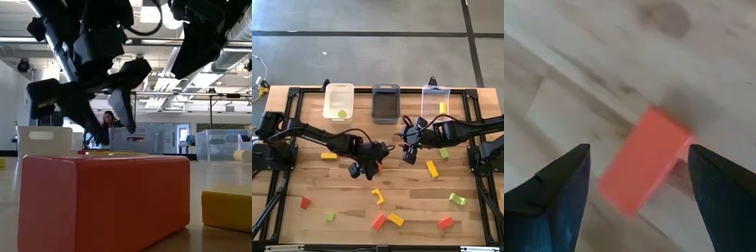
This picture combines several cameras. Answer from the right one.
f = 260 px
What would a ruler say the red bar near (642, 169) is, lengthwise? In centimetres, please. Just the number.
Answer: 6.0
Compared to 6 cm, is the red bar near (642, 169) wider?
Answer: nope
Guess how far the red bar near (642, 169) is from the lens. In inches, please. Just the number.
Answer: 5.6
